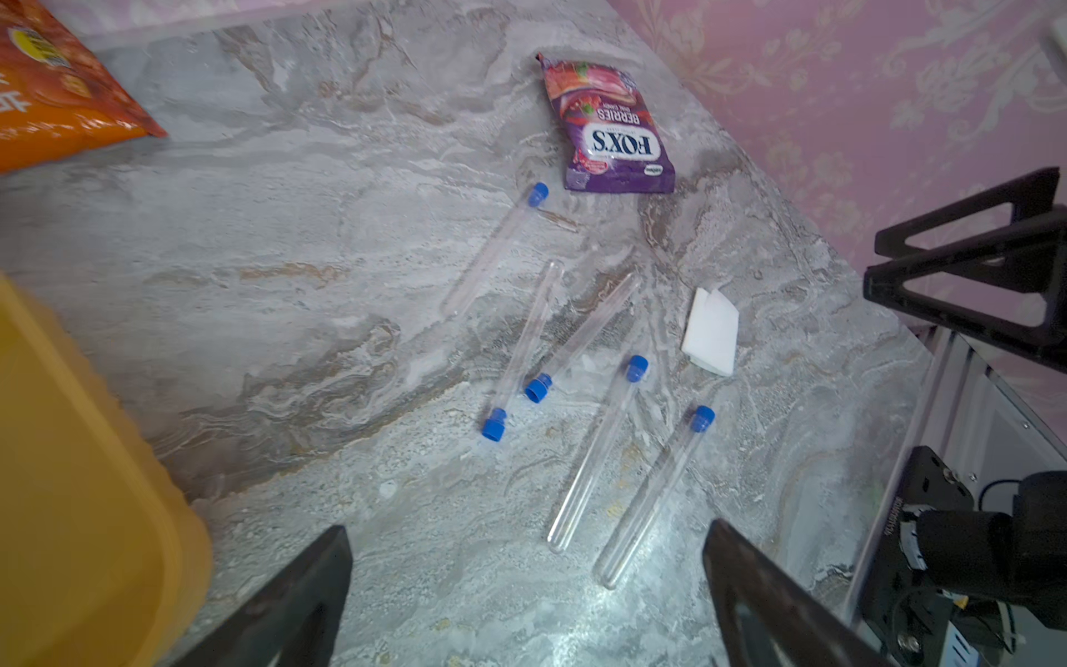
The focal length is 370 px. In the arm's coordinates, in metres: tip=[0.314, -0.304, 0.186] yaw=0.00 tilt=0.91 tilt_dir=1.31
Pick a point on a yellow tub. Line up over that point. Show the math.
Yellow tub: pixel (105, 549)
Where the gripper would land: (449, 513)
Gap right in the image ~ -0.177 m
Gap up in the image ~ -0.014 m
Image right, in the arm's axes = (cos(yaw), sin(yaw)) = (cos(0.00), sin(0.00)) = (1.000, 0.000)
Image up, in the arm's axes = (-sin(yaw), cos(yaw)) = (0.000, 1.000)
Move = gap right * image right + gap up * image up = -0.177 * (1.000, 0.000) + (-0.014) * (0.000, 1.000) = (-0.177, -0.014) m
New position = tip + move = (0.314, -0.304) + (-0.177, -0.014) = (0.137, -0.318) m
Length of the move = sqrt((-0.177)**2 + (-0.014)**2) = 0.178 m
Lined up to begin with (within 0.02 m)? 0.178 >= 0.02, so no
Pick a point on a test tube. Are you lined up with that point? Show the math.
Test tube: pixel (646, 506)
Where the gripper would land: (449, 513)
Gap right in the image ~ 0.151 m
Gap up in the image ~ 0.002 m
Image right, in the arm's axes = (cos(yaw), sin(yaw)) = (cos(0.00), sin(0.00)) = (1.000, 0.000)
Image up, in the arm's axes = (-sin(yaw), cos(yaw)) = (0.000, 1.000)
Move = gap right * image right + gap up * image up = 0.151 * (1.000, 0.000) + 0.002 * (0.000, 1.000) = (0.151, 0.002) m
New position = tip + move = (0.314, -0.304) + (0.151, 0.002) = (0.465, -0.302) m
Length of the move = sqrt(0.151**2 + 0.002**2) = 0.151 m
Lined up (within 0.02 m)? 0.151 >= 0.02, so no
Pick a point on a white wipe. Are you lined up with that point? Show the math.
White wipe: pixel (709, 343)
Where the gripper would land: (449, 513)
Gap right in the image ~ 0.240 m
Gap up in the image ~ 0.137 m
Image right, in the arm's axes = (cos(yaw), sin(yaw)) = (cos(0.00), sin(0.00)) = (1.000, 0.000)
Image up, in the arm's axes = (-sin(yaw), cos(yaw)) = (0.000, 1.000)
Move = gap right * image right + gap up * image up = 0.240 * (1.000, 0.000) + 0.137 * (0.000, 1.000) = (0.240, 0.137) m
New position = tip + move = (0.314, -0.304) + (0.240, 0.137) = (0.554, -0.167) m
Length of the move = sqrt(0.240**2 + 0.137**2) = 0.276 m
Lined up (within 0.02 m)? 0.276 >= 0.02, so no
